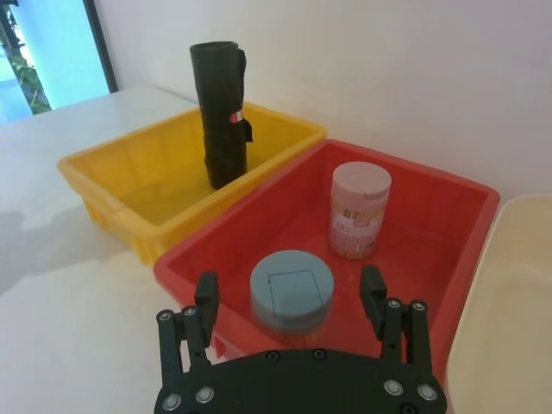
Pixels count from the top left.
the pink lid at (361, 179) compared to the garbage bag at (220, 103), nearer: the pink lid
